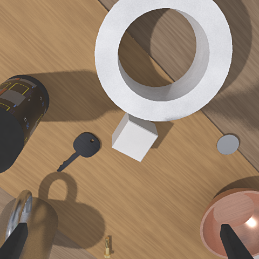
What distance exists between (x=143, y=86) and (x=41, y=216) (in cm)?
17.9

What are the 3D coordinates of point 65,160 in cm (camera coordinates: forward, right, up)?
(34.6, -7.0, -3.5)

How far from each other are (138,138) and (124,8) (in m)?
0.12

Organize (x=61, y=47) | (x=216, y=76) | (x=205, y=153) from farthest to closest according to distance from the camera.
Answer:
(x=205, y=153), (x=61, y=47), (x=216, y=76)

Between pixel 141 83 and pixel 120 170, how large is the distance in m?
0.10

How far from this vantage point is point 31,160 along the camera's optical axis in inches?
13.65

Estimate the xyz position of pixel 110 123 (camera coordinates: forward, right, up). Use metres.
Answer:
(0.333, -0.020, 0.006)

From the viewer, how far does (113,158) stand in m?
0.35

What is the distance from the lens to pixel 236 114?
0.34 meters

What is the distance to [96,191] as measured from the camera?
364 mm

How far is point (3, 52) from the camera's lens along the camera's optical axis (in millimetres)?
301

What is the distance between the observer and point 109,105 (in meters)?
0.32

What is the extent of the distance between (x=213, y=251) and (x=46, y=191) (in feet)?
0.67

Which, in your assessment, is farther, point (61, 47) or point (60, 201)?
point (60, 201)

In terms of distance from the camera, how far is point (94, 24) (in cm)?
29.4

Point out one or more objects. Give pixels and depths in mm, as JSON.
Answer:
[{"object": "bolt", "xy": [107, 251], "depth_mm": 390}, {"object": "coin", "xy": [227, 144], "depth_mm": 344}, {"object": "mug", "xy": [37, 224], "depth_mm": 330}, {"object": "key", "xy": [83, 148], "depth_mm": 339}, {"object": "bowl", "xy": [245, 219], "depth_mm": 381}, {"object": "block", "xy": [134, 136], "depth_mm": 303}]

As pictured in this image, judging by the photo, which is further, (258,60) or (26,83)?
(258,60)

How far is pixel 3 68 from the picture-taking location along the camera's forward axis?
307 millimetres
